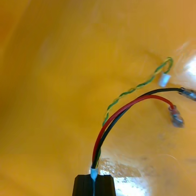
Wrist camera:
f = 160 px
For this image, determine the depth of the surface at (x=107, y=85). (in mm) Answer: The surface at (x=107, y=85) sits about 114 mm away.
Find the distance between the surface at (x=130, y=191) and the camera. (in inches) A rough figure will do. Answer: I'd estimate 6 in.
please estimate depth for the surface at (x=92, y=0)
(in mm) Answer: Close to 96 mm.
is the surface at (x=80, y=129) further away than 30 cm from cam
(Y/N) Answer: N.
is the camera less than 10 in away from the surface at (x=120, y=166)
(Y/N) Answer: Y.
